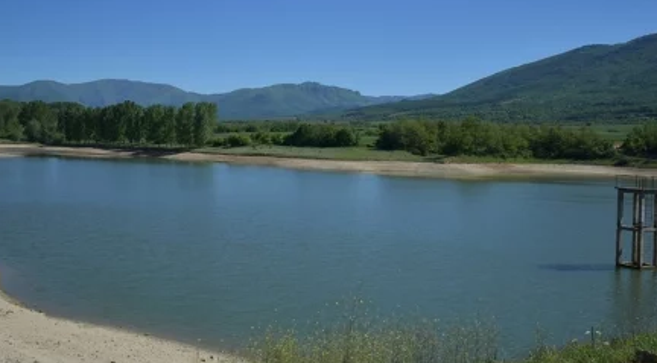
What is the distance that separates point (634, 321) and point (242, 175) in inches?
2028

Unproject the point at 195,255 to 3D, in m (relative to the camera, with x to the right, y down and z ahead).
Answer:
(-4.31, 2.41, 24.25)

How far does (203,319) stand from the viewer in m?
16.2

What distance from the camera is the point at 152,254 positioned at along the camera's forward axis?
24.3 m

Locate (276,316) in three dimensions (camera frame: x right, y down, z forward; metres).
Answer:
(-1.16, 2.97, 16.52)

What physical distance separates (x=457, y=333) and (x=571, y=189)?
46.4 m

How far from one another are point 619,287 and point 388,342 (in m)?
13.5

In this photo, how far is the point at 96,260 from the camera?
897 inches

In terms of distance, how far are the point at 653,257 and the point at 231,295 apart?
14.8 metres

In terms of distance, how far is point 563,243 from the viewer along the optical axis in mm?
29895

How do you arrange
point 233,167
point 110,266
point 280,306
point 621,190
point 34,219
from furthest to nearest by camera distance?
point 233,167
point 34,219
point 621,190
point 110,266
point 280,306

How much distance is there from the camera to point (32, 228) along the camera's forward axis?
95.7 feet

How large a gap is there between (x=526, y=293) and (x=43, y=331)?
12.1 meters

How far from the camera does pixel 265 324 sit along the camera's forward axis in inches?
626

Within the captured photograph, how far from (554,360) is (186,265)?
15687 mm

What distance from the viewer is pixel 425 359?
10.8 m

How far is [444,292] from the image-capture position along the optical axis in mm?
19775

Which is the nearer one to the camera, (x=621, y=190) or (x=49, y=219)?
(x=621, y=190)

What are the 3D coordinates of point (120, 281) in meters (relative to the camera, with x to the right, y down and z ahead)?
(-5.52, 2.67, 19.80)

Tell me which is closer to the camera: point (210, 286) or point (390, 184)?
point (210, 286)

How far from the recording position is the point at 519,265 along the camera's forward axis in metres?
24.7

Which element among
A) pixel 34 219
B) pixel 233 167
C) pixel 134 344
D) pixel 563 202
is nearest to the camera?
pixel 134 344

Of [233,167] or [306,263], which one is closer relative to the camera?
[306,263]
